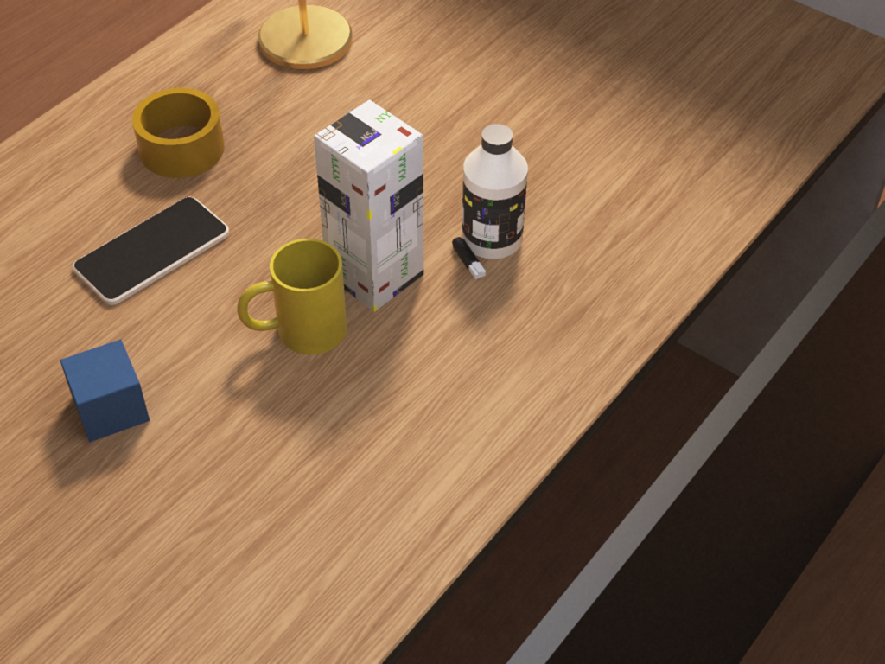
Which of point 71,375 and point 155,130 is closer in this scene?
point 71,375

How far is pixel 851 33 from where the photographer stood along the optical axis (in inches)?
64.59

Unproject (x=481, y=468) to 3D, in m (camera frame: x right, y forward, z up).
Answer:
(0.036, 1.224, -0.124)

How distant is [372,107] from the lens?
4.121 feet

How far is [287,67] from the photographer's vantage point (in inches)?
62.44

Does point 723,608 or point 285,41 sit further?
point 285,41

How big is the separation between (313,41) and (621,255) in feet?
1.564

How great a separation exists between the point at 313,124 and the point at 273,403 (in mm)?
397

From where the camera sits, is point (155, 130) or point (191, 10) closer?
point (155, 130)

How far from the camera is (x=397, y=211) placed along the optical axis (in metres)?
1.272

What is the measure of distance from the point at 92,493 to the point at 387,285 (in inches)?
13.63

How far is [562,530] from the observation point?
6.585ft

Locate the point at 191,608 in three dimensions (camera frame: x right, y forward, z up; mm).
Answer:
(-211, 1130, -232)

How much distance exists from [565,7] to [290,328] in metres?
0.630

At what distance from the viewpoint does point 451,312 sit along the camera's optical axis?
1.345m

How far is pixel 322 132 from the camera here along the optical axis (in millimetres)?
1233

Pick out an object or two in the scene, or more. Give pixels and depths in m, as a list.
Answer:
- cube (105, 390): 1.206 m
- plug (467, 258): 1.375 m

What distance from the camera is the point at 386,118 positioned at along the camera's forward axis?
1246 mm
